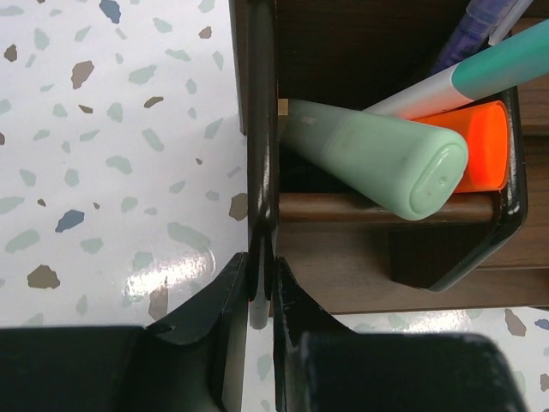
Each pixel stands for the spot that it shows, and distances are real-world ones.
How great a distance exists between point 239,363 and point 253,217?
48 mm

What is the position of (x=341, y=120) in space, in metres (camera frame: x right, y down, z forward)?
(0.020, -0.029, 0.111)

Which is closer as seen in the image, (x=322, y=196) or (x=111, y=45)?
(x=322, y=196)

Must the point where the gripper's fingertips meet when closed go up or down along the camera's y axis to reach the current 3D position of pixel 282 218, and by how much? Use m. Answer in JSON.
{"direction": "up", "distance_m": 0.022}

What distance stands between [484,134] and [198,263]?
17.5 centimetres

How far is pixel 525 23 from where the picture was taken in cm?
12.3

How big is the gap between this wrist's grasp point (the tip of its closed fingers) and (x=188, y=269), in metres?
0.086

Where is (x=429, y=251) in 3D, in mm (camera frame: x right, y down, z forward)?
(66, 19, 148)

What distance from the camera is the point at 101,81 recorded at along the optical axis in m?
0.232

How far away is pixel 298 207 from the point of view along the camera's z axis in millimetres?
98

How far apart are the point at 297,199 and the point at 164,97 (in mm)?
177

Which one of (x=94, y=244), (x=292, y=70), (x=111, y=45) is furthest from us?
(x=111, y=45)

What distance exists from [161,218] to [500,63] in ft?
0.640

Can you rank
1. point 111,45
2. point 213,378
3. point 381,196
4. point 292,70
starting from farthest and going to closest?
point 111,45 → point 292,70 → point 381,196 → point 213,378

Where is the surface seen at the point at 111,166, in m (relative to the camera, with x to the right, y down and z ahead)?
(-0.113, -0.029, 0.223)

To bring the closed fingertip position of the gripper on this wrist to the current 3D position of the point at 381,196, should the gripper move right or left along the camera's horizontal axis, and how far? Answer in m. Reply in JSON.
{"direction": "right", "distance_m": 0.036}

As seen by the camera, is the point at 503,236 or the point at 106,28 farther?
the point at 106,28

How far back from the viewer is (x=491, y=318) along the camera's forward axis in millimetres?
228

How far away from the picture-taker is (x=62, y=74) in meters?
0.230

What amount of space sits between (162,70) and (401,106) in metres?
0.186

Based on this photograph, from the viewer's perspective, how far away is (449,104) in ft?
0.339

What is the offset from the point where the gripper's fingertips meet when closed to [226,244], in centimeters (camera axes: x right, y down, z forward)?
(-2.7, -0.1, 7.3)

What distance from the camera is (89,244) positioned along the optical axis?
213 mm

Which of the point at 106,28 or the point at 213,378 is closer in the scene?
the point at 213,378

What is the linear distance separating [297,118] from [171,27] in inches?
6.74

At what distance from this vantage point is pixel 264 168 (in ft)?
0.304

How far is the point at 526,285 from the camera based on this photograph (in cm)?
21.1
